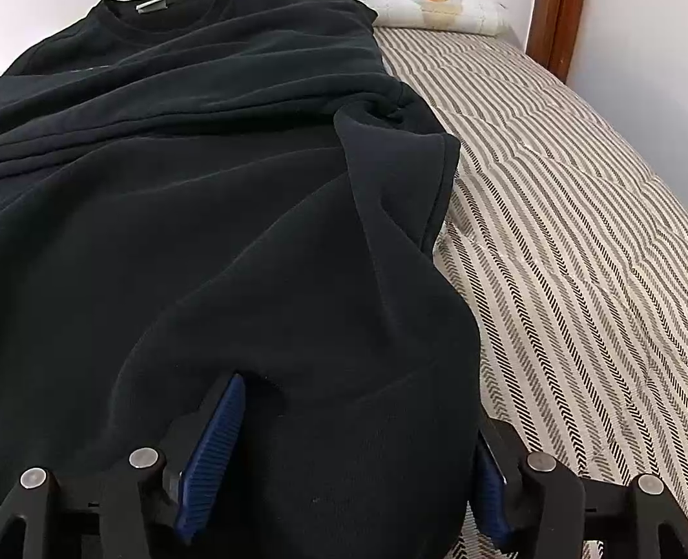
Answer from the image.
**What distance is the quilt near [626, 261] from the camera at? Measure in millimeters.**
175 mm

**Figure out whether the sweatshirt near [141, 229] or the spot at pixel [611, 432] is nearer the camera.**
The spot at pixel [611, 432]

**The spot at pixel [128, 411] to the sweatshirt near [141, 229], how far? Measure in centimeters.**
8.4 cm

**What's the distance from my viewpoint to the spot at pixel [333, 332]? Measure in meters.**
0.124 m

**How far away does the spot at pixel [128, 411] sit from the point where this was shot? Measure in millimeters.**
110 mm

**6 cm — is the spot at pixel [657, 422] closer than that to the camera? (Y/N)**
N

